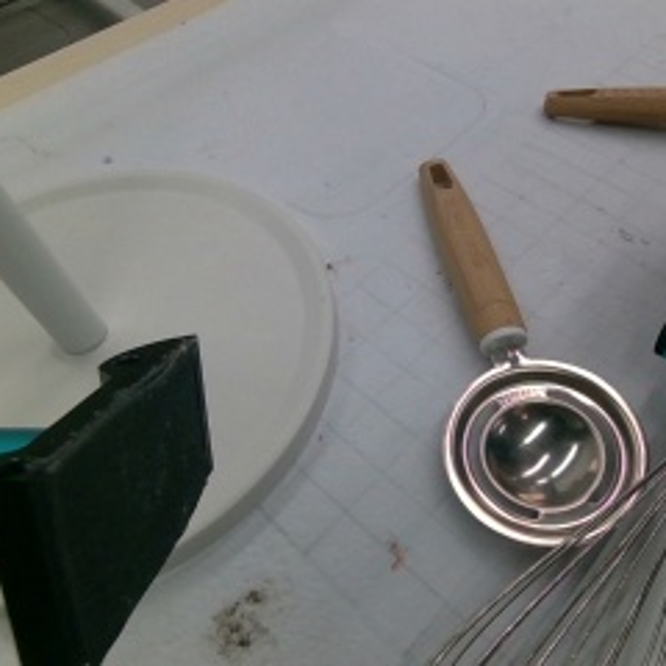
**Pushing the whisk from its right side in the image, would it travel toward the edge or the middle of the photo?**
the middle

**Does nudging the handle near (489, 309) on its right side, as the camera sees it, move it closer or farther, relative to the whisk?**
farther

**Which side of the handle do I nudge, right or left, so it ends up closer to the middle of the image?**
right

